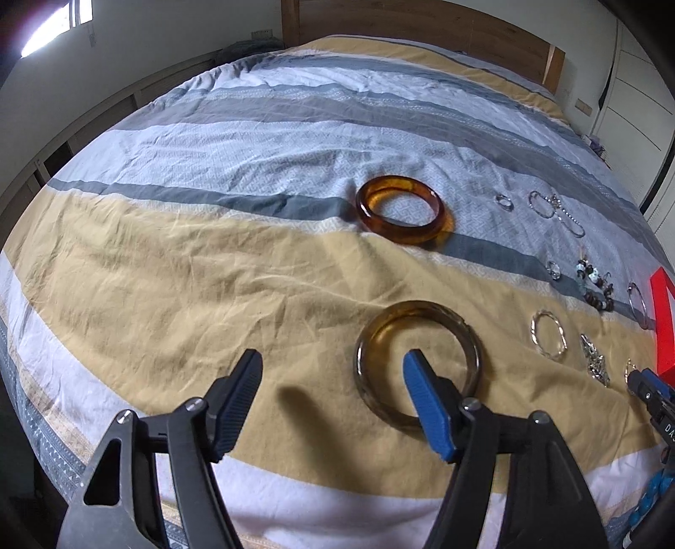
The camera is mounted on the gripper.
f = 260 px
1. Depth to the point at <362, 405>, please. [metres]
Around 0.121 m
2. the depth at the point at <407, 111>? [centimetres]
Around 36.1 cm
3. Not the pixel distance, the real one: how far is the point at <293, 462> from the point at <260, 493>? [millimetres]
Around 25 mm
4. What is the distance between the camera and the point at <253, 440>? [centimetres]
Around 11.0 cm
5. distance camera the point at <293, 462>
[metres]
Around 0.104 m
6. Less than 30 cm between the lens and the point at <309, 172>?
Yes
